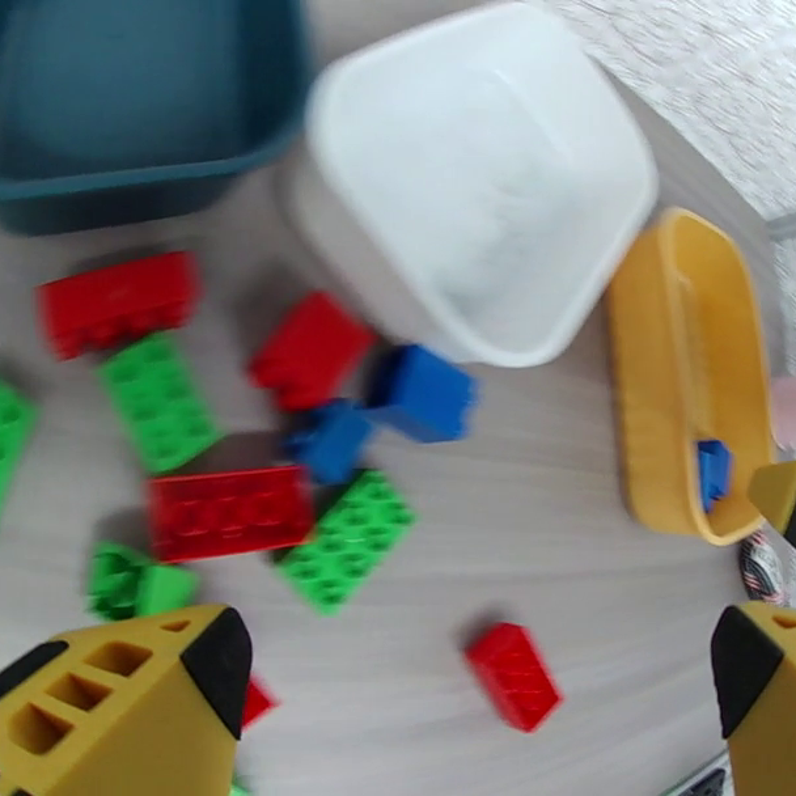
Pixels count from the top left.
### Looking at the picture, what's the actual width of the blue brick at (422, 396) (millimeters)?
45mm

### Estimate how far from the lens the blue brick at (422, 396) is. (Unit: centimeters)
24.7cm

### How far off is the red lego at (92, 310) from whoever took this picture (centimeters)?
16.1cm

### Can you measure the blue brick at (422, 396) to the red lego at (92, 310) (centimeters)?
14.6cm

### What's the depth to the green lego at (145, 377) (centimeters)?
18.2cm

